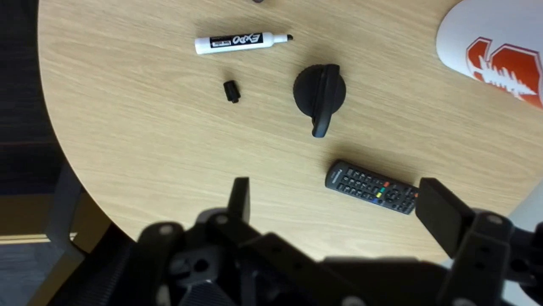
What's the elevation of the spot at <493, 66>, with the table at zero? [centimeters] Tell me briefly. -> It's 11.2 centimeters up.
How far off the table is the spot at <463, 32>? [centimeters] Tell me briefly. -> It's 5.2 centimeters up.
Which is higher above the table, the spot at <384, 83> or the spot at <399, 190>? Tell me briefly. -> The spot at <399, 190> is higher.
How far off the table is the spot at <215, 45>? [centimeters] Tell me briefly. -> Its height is 1.8 centimeters.
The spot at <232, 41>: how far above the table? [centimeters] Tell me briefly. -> It's 1.7 centimeters up.
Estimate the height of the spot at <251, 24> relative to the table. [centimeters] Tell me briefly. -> It's 0.0 centimeters up.
